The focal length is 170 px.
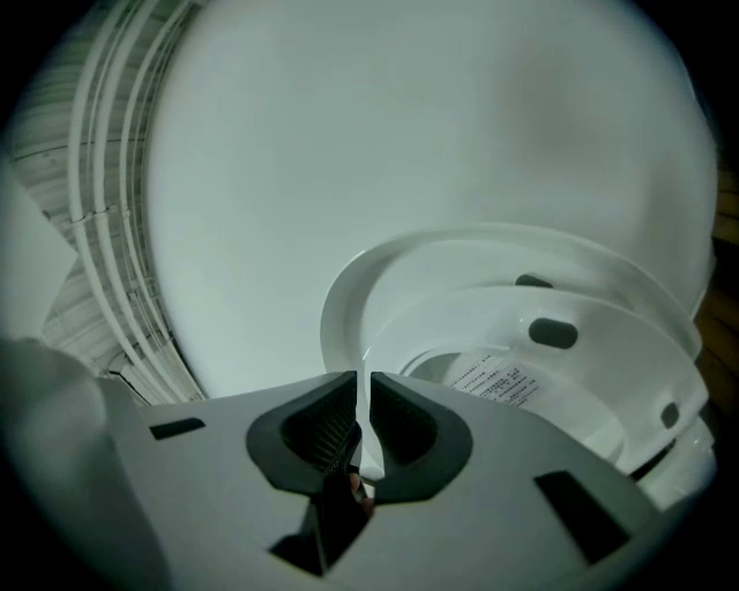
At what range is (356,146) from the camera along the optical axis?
7.01 inches

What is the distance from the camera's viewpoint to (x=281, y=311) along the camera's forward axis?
31.3 centimetres

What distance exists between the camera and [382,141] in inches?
6.56

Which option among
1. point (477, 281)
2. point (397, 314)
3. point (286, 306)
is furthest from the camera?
point (286, 306)

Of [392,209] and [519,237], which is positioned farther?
[392,209]

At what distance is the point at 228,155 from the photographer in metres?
0.243

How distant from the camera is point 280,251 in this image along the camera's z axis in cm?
27.0

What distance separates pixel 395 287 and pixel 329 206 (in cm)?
13.8

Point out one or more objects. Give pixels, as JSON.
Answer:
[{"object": "seat ring", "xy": [519, 308]}]

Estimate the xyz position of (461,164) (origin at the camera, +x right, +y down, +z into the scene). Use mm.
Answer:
(98, -132, 143)

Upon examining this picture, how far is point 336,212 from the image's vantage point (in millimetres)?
216

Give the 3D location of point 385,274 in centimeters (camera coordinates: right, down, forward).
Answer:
(2.3, -2.2, 20.6)

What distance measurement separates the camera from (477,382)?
17.9 centimetres

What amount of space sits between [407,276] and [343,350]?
0.143 meters

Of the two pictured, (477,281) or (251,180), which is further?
(251,180)

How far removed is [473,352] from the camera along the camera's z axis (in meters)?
0.175

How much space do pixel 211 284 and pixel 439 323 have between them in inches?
22.38

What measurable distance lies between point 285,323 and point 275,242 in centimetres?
15.2
